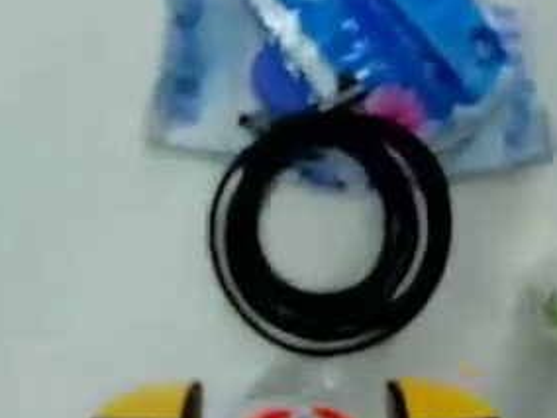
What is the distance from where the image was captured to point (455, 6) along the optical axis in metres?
0.191

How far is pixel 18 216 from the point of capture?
21.3 cm

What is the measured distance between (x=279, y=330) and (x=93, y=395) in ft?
0.388

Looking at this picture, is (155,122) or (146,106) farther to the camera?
(146,106)

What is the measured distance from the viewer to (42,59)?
220 mm

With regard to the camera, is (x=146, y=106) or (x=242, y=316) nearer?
(x=242, y=316)

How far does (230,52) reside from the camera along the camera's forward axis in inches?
8.08

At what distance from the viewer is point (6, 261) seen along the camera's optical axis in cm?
21.2

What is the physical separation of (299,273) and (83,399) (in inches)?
5.77

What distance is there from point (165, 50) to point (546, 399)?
30.1 cm

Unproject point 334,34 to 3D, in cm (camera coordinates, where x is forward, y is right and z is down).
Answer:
(18.9, 2.7, -8.5)

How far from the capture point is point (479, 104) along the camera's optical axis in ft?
0.554

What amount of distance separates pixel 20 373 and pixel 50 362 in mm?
27

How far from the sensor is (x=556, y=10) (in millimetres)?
221

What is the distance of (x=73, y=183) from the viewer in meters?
0.215

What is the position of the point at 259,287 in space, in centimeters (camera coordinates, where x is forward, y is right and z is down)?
(19.9, -0.9, 3.8)

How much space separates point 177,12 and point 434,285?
182 millimetres

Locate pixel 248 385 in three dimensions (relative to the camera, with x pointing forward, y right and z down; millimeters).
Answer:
(206, -16, 93)

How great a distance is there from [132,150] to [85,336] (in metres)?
0.107

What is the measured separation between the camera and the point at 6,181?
0.215 meters
